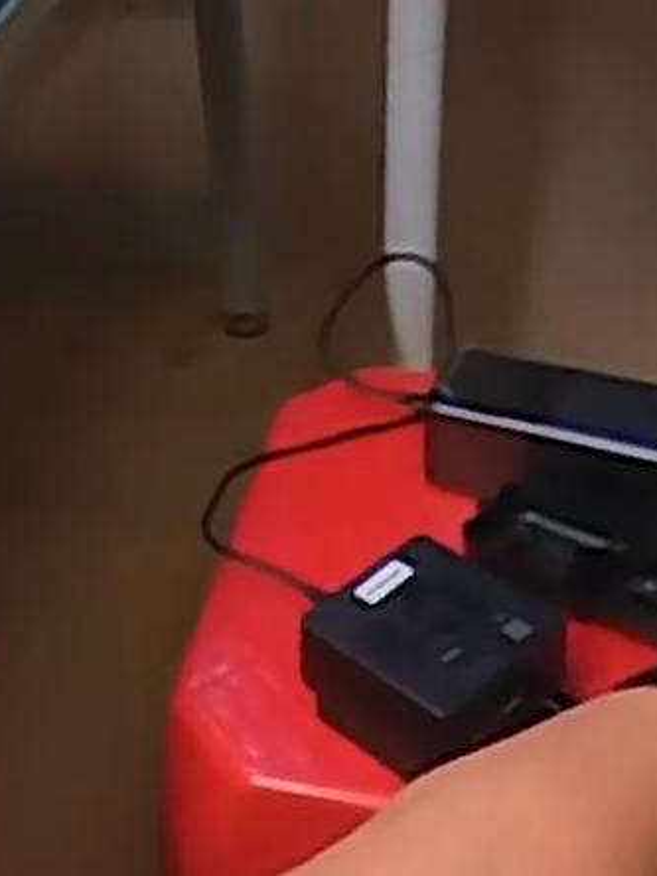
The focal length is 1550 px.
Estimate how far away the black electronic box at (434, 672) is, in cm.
59.7
